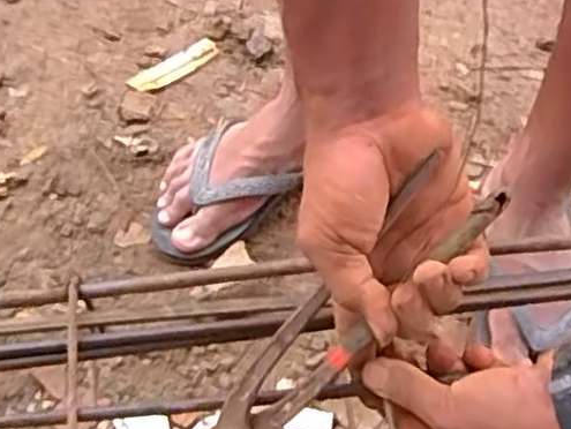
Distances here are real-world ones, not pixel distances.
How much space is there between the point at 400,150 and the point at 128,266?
1.333 ft

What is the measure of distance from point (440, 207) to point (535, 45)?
1.913 ft

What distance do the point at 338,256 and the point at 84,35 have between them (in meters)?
0.644

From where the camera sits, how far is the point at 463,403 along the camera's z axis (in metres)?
0.400

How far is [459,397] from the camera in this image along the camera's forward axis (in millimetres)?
402

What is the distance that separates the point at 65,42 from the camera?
3.103 ft

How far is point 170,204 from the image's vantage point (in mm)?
770

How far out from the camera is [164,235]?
762 mm

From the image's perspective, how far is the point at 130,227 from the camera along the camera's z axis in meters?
0.788

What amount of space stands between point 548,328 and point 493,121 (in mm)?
284

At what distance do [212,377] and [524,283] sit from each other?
0.944 feet

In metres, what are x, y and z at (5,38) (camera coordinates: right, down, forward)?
(-0.332, -0.207, 0.953)

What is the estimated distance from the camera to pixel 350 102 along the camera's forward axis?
0.412m

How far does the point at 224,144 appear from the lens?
0.781 metres

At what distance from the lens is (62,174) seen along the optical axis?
2.683 ft

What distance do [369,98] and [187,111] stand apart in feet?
1.641

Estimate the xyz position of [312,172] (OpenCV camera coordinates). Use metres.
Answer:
(0.013, -0.021, 0.418)

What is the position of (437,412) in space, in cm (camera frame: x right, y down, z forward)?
(7.7, 10.1, 40.8)
